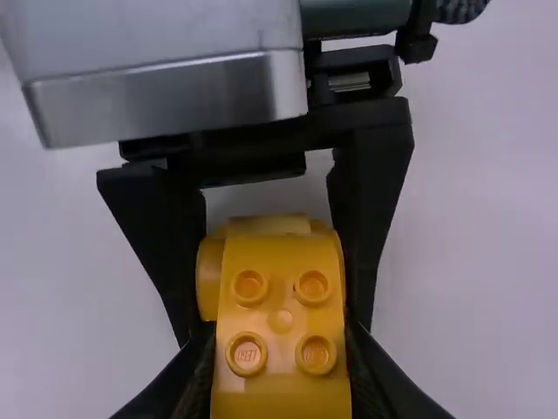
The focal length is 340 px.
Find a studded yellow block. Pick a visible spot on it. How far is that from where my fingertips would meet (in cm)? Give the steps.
Where the fingertips would meet: pixel (282, 339), depth ≈ 9.5 cm
Studded yellow block: pixel (280, 353), depth ≈ 8.3 cm
Forward = object depth − fingertip depth = 8.3 − 9.5 = -1.2 cm
Right of the fingertips ≈ -0.1 cm
Down from the fingertips ≈ -0.1 cm
Straight-line distance = √(forward² + right² + down²) = √((-1.2)² + (-0.1)² + (-0.1)²) = 1.2 cm
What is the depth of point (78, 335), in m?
0.146
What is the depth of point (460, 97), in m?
0.229
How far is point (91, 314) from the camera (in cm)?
15.1
